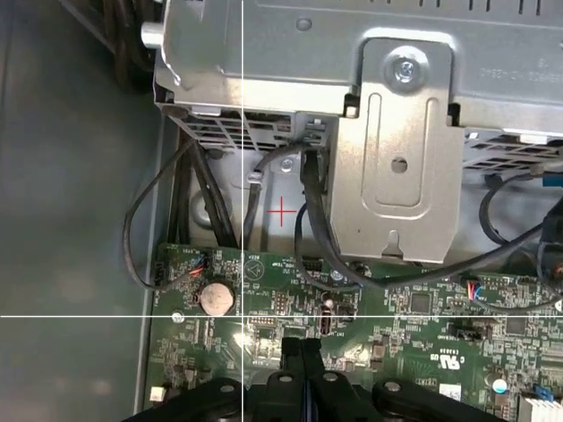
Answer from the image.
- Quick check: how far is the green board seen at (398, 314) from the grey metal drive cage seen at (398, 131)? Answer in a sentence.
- That's roughly 12.4 cm.
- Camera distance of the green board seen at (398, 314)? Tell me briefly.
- Approximately 21.4 cm.
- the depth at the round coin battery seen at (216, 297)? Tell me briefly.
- Somewhere near 21.0 cm.
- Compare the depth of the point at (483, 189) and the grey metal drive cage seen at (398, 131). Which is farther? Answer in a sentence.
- The point at (483, 189) is farther.
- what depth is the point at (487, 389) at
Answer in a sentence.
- I'd estimate 21.1 cm.
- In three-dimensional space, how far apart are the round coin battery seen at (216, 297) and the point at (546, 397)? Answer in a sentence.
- I'd say 20.0 cm.
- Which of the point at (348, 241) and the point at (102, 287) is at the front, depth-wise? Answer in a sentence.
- The point at (348, 241) is nearer.
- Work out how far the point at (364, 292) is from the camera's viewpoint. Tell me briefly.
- 21.4 cm.
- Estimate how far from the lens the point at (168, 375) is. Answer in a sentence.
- It's about 21.5 cm away.
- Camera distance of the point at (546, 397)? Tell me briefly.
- Somewhere near 20.3 cm.
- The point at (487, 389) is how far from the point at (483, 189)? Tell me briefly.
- About 12.4 cm, straight-line.
